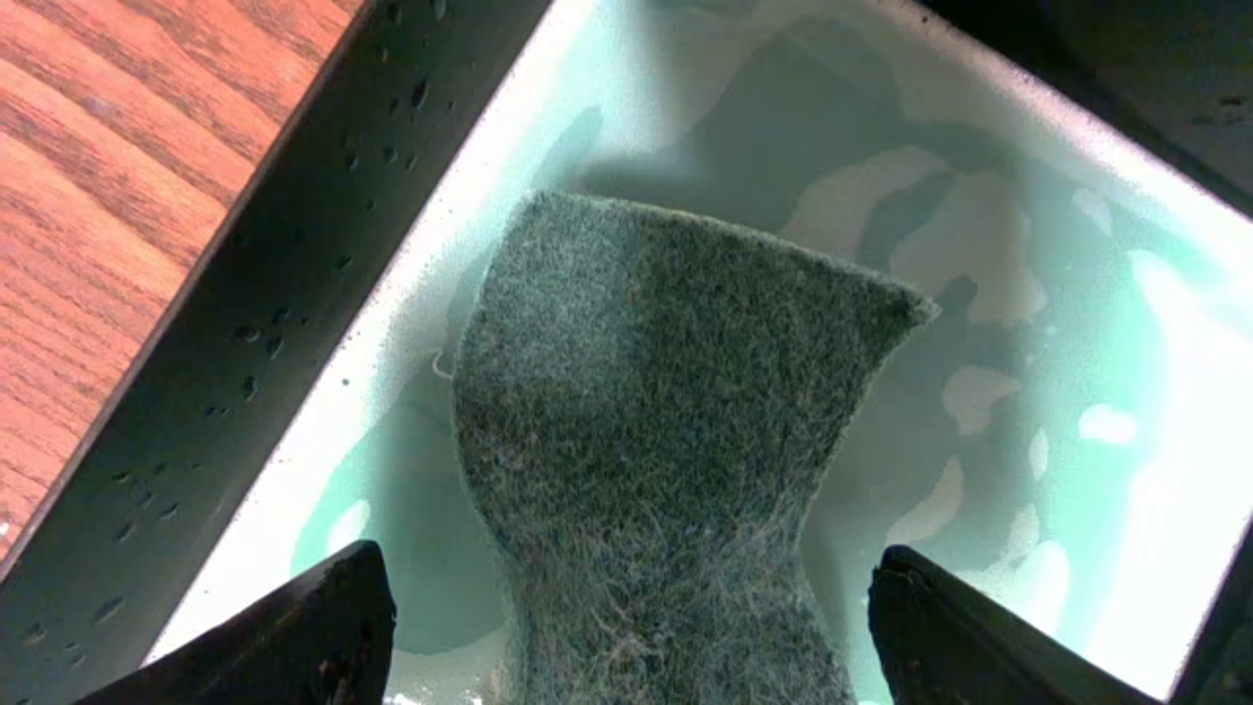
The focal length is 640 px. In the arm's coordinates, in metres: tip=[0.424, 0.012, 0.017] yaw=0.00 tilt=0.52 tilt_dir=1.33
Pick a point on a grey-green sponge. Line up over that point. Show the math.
Grey-green sponge: at (656, 451)
Where the gripper would land: (625, 579)
Offset right in the picture ≈ 0.004 m
Offset up in the picture ≈ 0.019 m
Picture right, in the arm's axes = (cos(yaw), sin(yaw)) = (cos(0.00), sin(0.00)) = (1.000, 0.000)
Picture up, in the arm's axes = (-sin(yaw), cos(yaw)) = (0.000, 1.000)
Move = offset right × picture right + offset up × picture up = 0.004 × (1.000, 0.000) + 0.019 × (0.000, 1.000) = (0.004, 0.019) m
Target = tip + move = (0.424, 0.012) + (0.004, 0.019) = (0.428, 0.031) m
Length of the move = √(0.004² + 0.019²) = 0.019 m
Lined up before the move (within 0.02 m)? 0.019 < 0.02, so yes
